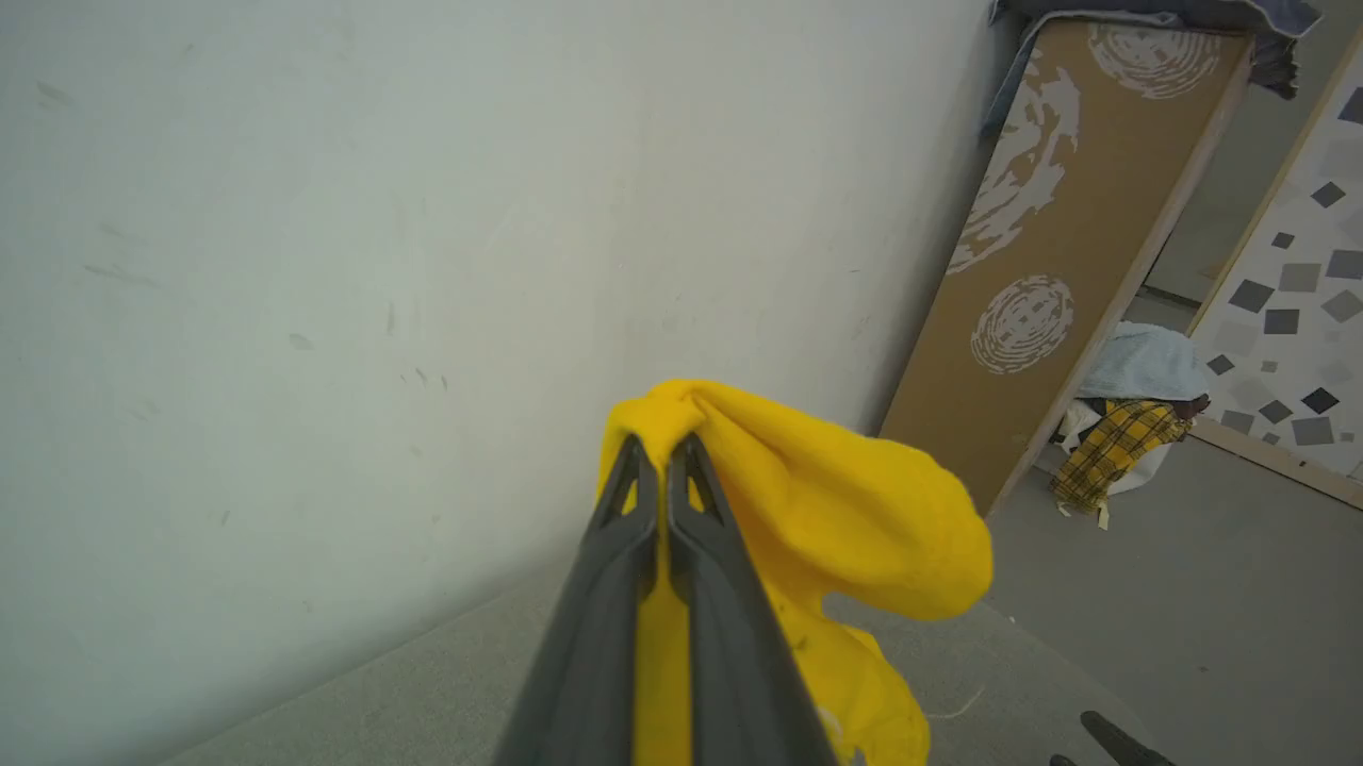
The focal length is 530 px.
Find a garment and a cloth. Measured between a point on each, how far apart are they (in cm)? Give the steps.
Garment: pixel (1147, 368), depth ≈ 115.3 cm
Cloth: pixel (1137, 427), depth ≈ 116.4 cm
Offset in the image plane ≈ 13.3 cm
Depth offset = 116.4 − 115.3 = 1.1 cm
Straight-line distance = √(offset in the image plane² + depth offset²) = √(13.3² + 1.1²) = 13.3 cm
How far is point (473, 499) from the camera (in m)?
0.547
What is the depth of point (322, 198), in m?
0.352
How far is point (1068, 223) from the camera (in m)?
0.799
